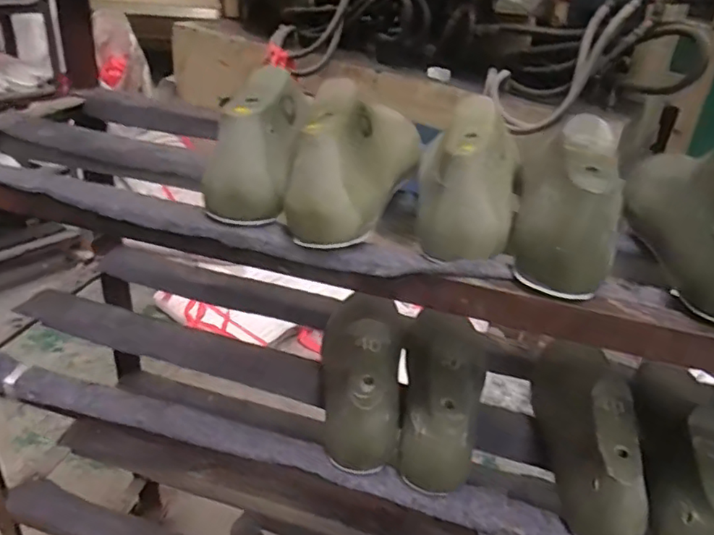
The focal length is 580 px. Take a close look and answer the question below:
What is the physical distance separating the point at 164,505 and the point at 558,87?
1307mm

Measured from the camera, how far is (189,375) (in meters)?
1.452

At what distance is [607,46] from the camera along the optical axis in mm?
1334

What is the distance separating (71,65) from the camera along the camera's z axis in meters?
0.667

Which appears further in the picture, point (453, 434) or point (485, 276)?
point (453, 434)

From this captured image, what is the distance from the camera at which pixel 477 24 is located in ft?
4.749

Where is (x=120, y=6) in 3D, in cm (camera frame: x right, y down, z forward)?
(-93.6, -103.5, 229.9)

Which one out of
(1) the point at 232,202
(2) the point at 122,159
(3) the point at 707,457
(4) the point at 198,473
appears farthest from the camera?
(4) the point at 198,473

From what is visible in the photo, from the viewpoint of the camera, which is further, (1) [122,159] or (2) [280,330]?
(2) [280,330]

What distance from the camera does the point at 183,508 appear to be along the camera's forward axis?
1165 mm

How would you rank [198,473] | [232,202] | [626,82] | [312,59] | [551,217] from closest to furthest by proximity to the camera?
[551,217]
[232,202]
[198,473]
[626,82]
[312,59]

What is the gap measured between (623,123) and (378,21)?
1.035 meters

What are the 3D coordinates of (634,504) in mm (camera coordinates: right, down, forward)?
(207, 177, 428)

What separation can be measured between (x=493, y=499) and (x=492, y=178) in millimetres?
284

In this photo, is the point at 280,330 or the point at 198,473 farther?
the point at 280,330

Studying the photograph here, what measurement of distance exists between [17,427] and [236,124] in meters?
1.265

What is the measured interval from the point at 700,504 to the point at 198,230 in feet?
1.364

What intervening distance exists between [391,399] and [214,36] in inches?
67.38

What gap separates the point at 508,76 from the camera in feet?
4.701

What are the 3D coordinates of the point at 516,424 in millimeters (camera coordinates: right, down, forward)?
(162, 158, 583)

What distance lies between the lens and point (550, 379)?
0.575 m

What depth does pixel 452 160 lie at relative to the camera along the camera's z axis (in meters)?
0.362

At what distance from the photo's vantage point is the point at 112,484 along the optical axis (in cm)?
119.8
